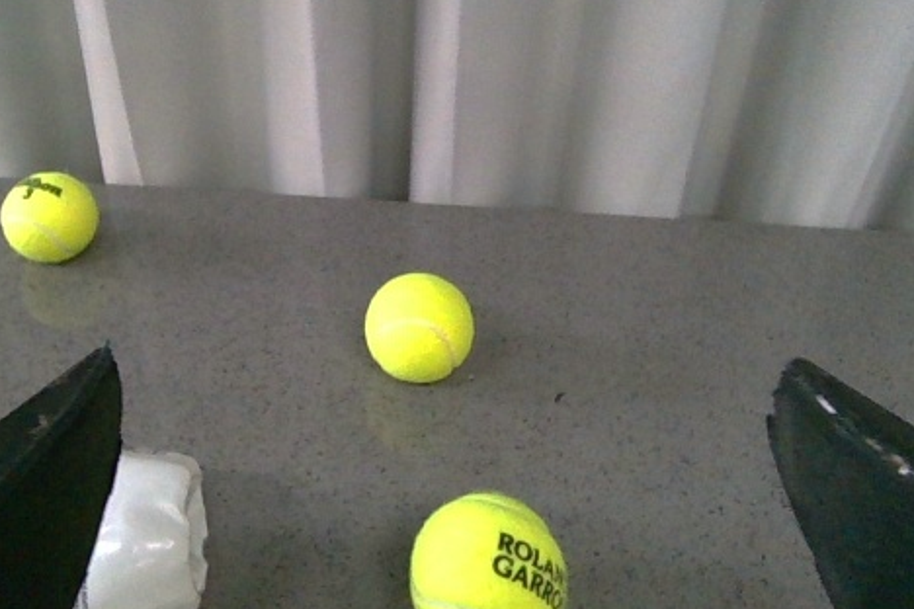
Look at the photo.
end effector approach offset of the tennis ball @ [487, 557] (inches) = 4.8
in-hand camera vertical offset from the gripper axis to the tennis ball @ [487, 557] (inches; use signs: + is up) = -8.2
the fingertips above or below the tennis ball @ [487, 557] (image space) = above
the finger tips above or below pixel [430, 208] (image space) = below
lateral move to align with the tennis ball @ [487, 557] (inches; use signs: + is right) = +1.6
